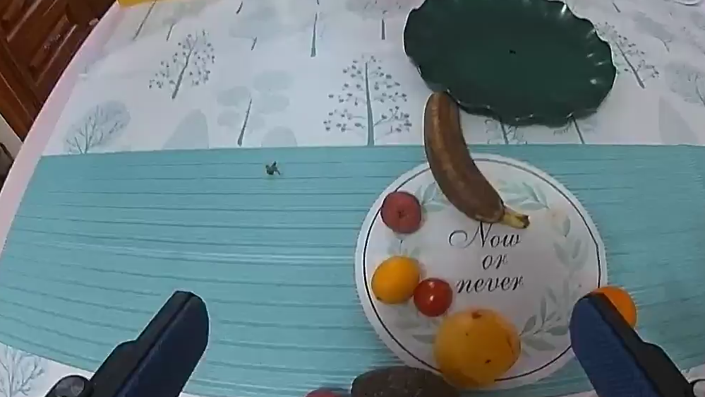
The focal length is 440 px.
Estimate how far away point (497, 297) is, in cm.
31.1
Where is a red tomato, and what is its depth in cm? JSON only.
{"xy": [431, 295], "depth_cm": 29.3}
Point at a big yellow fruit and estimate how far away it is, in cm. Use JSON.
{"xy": [478, 343], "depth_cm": 24.4}
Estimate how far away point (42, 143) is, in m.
0.417
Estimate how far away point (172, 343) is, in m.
0.089
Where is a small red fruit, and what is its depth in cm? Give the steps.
Pixel: (400, 209)
Edges: (382, 202), (421, 222)
Apparent size = √((421 - 382)² + (222 - 202)²) = 44 px
True size ≈ 3.3 cm
Distance from the camera = focal length · true size / apparent size = 440 · 3.3 / 44 = 33.0 cm
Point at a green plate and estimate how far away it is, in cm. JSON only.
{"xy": [514, 56], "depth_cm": 46.3}
